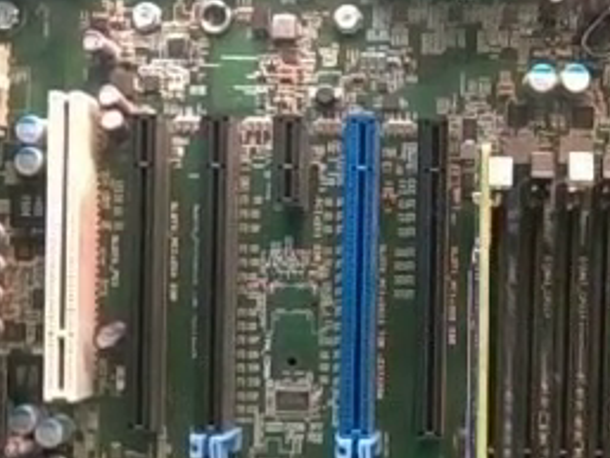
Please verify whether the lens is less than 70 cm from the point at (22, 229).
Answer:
yep
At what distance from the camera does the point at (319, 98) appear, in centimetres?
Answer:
27.3
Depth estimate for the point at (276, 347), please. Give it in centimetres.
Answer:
27.4
